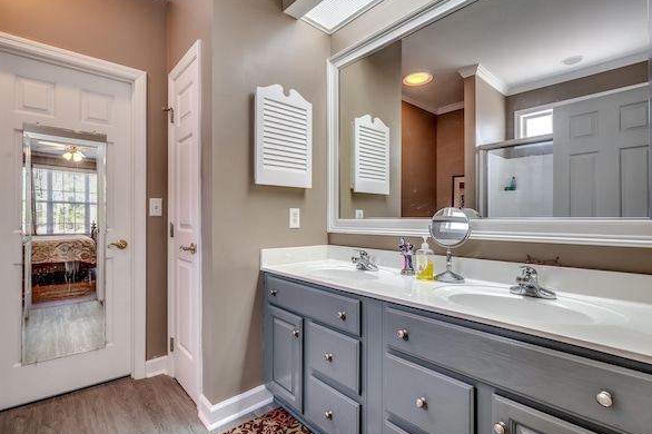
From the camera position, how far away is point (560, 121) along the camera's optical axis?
1289 millimetres

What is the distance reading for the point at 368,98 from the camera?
206 centimetres

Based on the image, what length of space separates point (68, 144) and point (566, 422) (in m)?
2.68

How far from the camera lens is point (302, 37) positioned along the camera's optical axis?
208cm

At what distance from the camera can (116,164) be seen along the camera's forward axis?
6.78 ft

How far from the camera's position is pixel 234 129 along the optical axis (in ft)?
5.69

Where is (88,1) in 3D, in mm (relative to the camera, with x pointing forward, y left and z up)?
(1922, 1511, 1370)

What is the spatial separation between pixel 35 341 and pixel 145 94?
5.56 feet

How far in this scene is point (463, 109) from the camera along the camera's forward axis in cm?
157

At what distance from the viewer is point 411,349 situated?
1.10 m

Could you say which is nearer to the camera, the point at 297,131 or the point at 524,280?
the point at 524,280

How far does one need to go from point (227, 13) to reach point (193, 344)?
1927 millimetres

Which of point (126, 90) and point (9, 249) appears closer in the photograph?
point (9, 249)

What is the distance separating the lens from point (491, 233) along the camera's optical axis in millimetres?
1442

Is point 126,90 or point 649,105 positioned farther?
point 126,90

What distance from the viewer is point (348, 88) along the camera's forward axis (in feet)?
7.12

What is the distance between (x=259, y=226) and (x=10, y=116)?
155cm

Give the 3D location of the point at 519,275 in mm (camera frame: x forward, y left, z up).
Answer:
(1327, -820, -248)

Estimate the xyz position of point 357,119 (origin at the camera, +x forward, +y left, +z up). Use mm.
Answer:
(2125, -218, 674)

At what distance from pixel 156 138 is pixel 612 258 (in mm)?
2593

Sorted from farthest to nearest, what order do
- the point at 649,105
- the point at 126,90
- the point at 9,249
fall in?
the point at 126,90
the point at 9,249
the point at 649,105

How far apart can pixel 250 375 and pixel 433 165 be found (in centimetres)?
160

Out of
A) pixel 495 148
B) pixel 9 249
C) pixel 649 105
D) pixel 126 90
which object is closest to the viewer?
pixel 649 105
